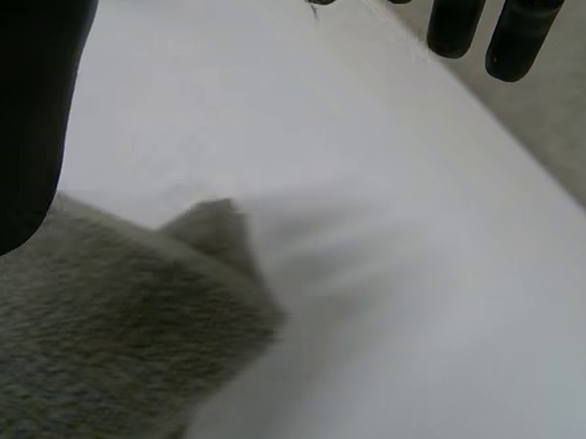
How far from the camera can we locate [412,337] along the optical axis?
1.196 ft

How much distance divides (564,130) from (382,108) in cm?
19.0

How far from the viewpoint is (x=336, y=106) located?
0.479 metres

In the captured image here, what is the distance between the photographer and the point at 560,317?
1.386 feet

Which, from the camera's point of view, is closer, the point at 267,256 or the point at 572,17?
the point at 267,256

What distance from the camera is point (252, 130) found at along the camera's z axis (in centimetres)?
42.3

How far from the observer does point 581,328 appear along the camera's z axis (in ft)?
1.389

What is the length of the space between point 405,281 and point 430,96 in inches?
9.59

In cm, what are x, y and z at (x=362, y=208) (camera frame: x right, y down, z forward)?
(5.5, -0.9, 41.6)

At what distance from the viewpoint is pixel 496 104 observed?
56.7cm

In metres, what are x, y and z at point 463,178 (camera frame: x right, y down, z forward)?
(0.159, -0.039, 0.485)

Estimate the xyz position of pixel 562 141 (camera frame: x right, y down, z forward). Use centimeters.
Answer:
(27.6, -8.0, 52.5)

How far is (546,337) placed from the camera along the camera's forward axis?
1.330ft

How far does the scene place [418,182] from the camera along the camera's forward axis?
45.8 cm

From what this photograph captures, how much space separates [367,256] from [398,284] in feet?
0.098

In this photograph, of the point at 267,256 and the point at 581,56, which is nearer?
the point at 267,256

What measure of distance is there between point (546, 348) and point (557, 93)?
10.54 inches

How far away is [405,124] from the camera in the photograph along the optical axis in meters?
0.502

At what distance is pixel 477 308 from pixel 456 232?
0.226 feet

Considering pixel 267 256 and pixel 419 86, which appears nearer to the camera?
pixel 267 256

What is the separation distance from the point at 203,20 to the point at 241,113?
0.391ft
